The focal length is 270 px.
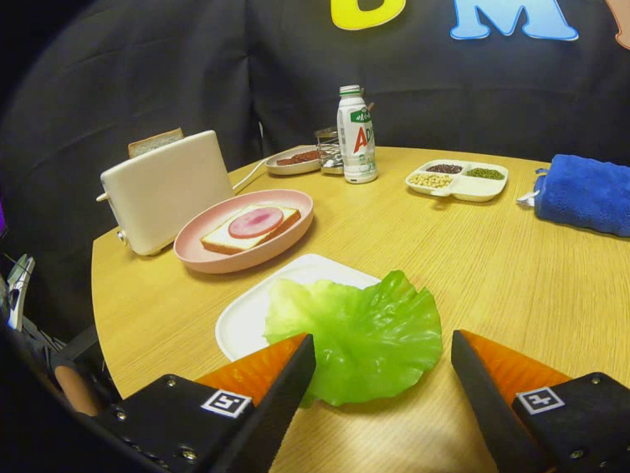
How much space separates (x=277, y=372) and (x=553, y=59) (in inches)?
37.24

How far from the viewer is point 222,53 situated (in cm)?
95.1

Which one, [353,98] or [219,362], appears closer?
[219,362]

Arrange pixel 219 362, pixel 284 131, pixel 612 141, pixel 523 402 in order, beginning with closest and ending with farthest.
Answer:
pixel 523 402, pixel 219 362, pixel 612 141, pixel 284 131

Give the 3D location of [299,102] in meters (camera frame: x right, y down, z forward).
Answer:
(-0.085, -0.556, 0.901)

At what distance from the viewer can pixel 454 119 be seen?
24.60 inches

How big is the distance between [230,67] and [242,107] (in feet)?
0.831

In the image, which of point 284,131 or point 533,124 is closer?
point 533,124

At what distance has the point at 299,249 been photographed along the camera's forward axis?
12.36 inches

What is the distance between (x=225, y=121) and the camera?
1096mm

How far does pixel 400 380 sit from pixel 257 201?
0.373 metres

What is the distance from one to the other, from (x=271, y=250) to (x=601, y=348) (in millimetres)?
316

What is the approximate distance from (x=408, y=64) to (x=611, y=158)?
0.689m

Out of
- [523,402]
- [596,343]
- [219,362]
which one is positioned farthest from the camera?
[219,362]

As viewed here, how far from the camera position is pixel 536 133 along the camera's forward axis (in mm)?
492

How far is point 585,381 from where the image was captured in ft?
0.147

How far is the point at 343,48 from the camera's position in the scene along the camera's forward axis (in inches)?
29.85

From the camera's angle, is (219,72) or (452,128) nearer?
(452,128)

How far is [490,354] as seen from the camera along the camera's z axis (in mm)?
97

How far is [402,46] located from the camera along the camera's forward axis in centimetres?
64.3

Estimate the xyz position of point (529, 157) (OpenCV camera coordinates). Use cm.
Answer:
(54.4, -24.2, 52.6)

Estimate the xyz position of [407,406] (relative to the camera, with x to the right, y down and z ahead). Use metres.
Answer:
(0.045, 0.116, 0.125)

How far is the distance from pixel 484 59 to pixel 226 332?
35.64 inches
